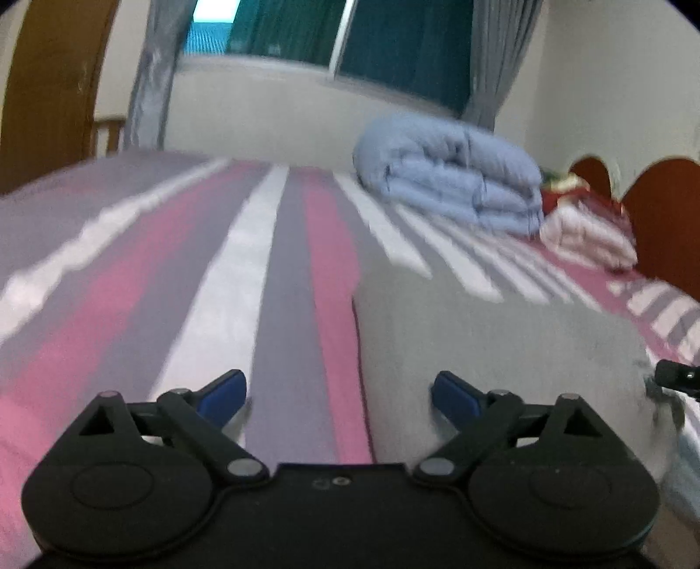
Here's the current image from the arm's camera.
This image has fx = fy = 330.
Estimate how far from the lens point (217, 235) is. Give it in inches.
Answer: approx. 14.5 in
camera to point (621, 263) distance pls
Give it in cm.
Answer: approx. 85.1 cm
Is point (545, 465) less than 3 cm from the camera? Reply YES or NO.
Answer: NO
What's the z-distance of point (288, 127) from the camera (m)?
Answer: approx. 1.423 m
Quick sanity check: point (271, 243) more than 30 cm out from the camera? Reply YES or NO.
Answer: YES
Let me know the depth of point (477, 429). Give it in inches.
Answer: approx. 3.0 in
